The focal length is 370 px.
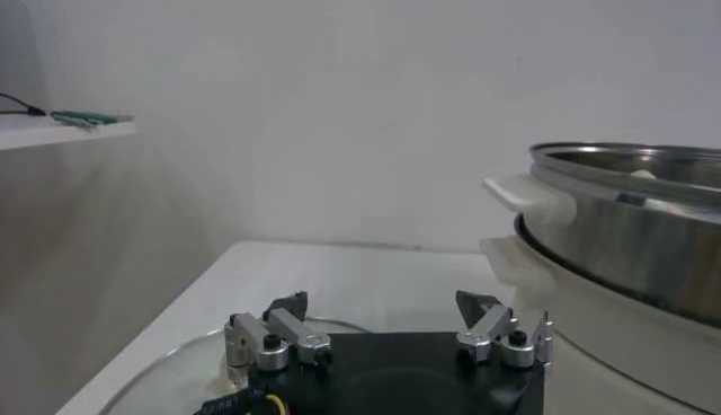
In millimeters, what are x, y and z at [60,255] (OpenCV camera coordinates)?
(-595, 87, 717)

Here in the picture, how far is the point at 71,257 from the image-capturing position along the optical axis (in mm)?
716

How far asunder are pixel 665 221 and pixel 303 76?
1.696 feet

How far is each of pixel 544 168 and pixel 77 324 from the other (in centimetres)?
92.3

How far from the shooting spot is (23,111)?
0.582m

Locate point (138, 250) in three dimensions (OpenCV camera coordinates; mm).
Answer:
(-434, 76, 704)

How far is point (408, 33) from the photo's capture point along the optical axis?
1.833 ft

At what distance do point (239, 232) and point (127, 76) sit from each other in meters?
0.317

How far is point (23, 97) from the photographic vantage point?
24.64 inches

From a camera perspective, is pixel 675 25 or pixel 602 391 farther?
pixel 675 25

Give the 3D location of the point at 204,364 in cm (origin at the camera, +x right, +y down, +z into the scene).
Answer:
(-16.0, 15.3, 36.7)

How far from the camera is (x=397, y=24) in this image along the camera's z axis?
21.87 inches

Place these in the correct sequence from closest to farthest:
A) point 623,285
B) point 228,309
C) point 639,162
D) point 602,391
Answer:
point 623,285
point 602,391
point 639,162
point 228,309

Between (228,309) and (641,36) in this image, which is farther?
(641,36)

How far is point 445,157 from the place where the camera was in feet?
2.013

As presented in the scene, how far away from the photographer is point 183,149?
0.638 m

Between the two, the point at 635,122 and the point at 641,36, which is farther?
the point at 635,122

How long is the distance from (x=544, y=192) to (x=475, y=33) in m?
0.385

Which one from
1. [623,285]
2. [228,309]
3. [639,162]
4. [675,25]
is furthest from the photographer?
[675,25]

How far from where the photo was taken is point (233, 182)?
2.136 ft

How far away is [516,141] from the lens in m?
0.597

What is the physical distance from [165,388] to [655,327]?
1.261 ft

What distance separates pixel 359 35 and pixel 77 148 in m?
0.532
